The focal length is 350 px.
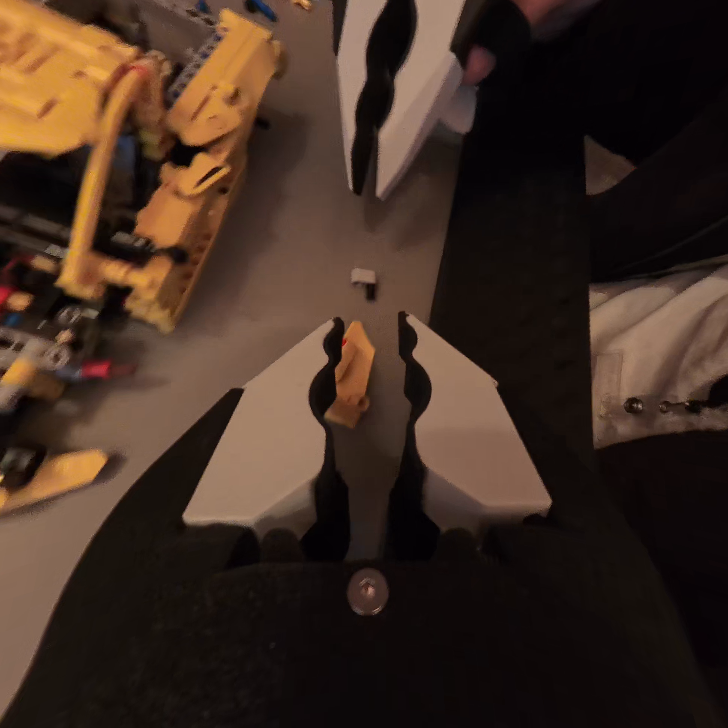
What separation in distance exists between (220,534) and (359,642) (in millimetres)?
30

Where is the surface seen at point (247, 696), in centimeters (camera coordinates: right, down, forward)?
(-1.3, 3.9, 4.3)

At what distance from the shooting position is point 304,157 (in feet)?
0.715

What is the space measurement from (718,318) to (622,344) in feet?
0.159

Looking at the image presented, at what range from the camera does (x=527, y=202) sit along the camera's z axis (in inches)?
9.22

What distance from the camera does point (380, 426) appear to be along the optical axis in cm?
18.0

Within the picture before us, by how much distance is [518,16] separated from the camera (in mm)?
150

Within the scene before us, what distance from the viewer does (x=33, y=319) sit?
0.125 meters

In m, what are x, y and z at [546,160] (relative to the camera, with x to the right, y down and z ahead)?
(0.141, -0.157, 0.254)

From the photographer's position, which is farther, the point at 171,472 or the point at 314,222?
the point at 314,222

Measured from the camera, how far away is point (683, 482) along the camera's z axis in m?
0.151

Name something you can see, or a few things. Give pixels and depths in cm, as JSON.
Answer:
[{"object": "black perforated strip", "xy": [512, 251], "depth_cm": 21.6}, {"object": "yellow panel", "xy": [31, 487], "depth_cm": 12.8}, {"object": "large yellow lego vehicle model", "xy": [98, 140], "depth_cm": 11.2}]

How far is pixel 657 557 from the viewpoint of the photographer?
0.156 m

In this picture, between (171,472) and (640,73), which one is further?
(640,73)

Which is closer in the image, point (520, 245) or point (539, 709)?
point (539, 709)

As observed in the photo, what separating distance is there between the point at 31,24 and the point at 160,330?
0.110 meters

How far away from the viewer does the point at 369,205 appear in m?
0.222

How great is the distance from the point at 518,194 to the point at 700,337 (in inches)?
5.51
